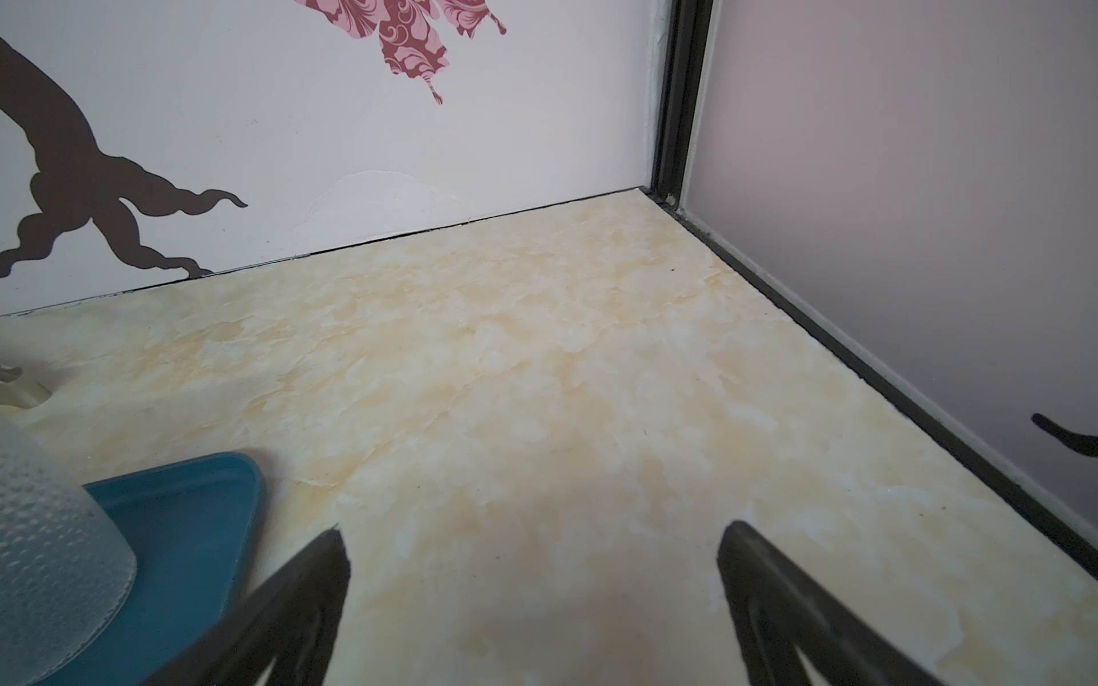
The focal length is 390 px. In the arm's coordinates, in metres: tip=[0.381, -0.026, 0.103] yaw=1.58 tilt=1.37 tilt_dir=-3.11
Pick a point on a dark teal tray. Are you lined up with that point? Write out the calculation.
Dark teal tray: pixel (185, 510)
Going straight down, the gripper lands at: (552, 657)
Error right in the image ≈ -0.190 m
Error up in the image ≈ 0.062 m
Image right, in the arm's axes = (cos(yaw), sin(yaw)) = (cos(1.58), sin(1.58)) = (-0.009, 1.000)
Image up, in the arm's axes = (-sin(yaw), cos(yaw)) = (-1.000, -0.009)
Move = error right × image right + error up × image up = -0.190 × (-0.009, 1.000) + 0.062 × (-1.000, -0.009) = (-0.060, -0.191) m
New position = tip + move = (0.381, -0.026) + (-0.060, -0.191) = (0.321, -0.217) m
Distance to move = √((-0.060)² + (-0.191)²) = 0.200 m
Lined up (within 0.02 m)? 0.200 ≥ 0.02, so no
